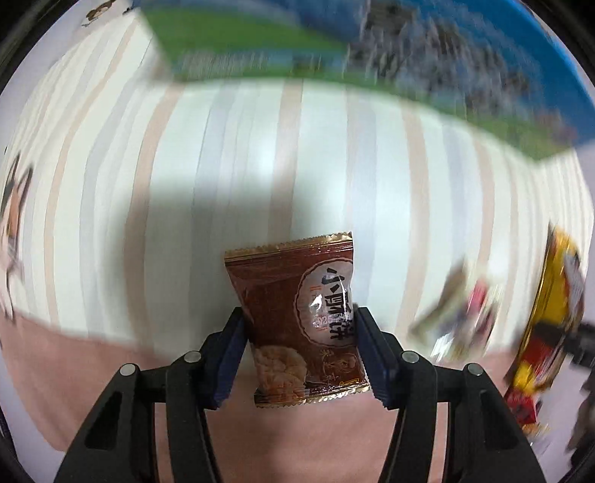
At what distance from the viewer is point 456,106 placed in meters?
0.10

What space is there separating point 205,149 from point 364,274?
0.11 metres

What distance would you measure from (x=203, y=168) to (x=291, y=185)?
49mm

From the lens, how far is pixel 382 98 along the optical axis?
0.12 m

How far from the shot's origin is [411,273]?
0.390 ft

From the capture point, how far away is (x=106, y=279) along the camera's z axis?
0.11m

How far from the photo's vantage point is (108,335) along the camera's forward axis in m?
0.10

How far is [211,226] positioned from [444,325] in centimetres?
14.6

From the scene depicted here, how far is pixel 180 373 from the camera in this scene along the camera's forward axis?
0.197ft

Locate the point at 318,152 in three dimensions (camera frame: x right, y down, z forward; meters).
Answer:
(0.011, -0.048, 0.118)

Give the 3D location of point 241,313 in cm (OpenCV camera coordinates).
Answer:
(-2.6, 3.3, 10.3)

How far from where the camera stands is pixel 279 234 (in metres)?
0.12

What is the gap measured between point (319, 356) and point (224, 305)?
0.06 meters

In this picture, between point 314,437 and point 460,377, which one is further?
point 314,437

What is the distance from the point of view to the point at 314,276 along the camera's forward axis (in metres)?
0.10

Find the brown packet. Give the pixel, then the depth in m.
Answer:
(301,323), 0.100 m

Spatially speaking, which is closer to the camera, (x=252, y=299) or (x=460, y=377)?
(x=460, y=377)

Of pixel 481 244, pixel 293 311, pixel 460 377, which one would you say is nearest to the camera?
pixel 460 377
